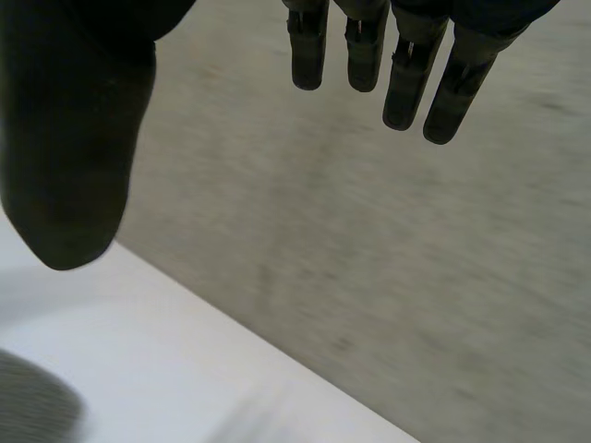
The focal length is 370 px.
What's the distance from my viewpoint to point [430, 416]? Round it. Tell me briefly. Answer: The distance between the lens and point [430, 416] is 59 cm.
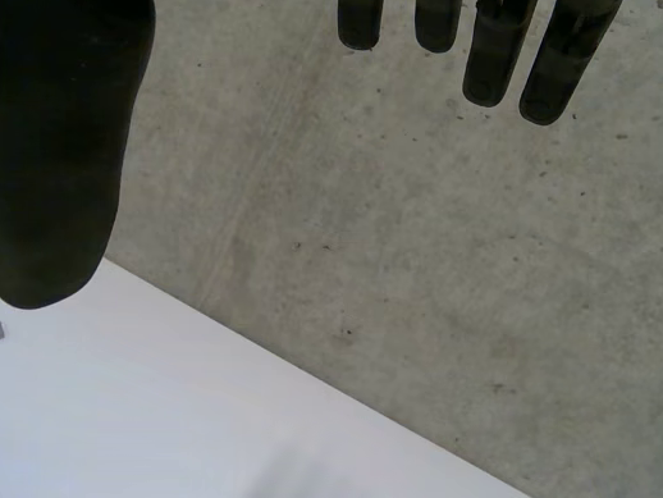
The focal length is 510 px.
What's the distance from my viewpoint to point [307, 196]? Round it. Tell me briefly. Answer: The distance between the lens and point [307, 196] is 67 cm.
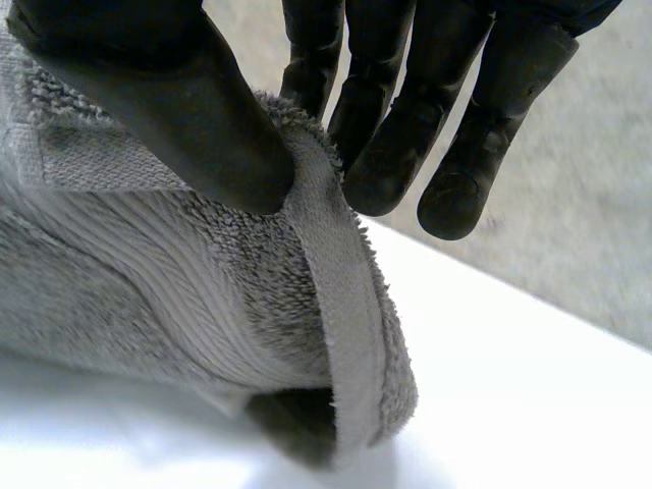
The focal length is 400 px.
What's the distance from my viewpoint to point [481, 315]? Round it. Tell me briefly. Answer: The distance between the lens and point [481, 315] is 49 cm.
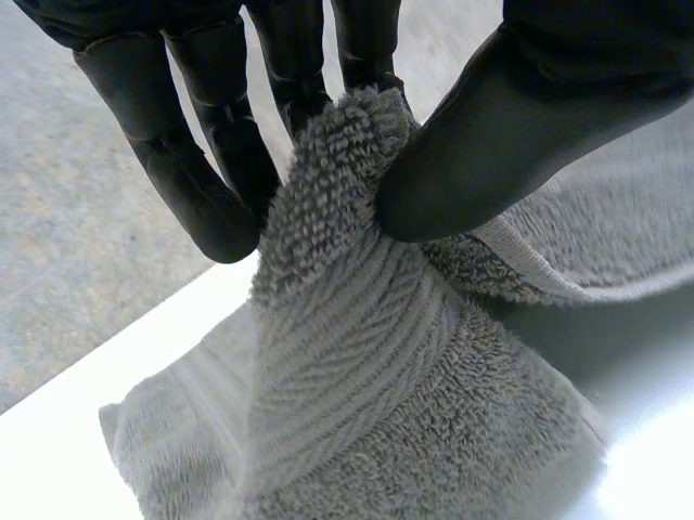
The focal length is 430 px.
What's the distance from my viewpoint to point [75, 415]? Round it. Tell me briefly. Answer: The distance between the lens and point [75, 415] is 43 cm.
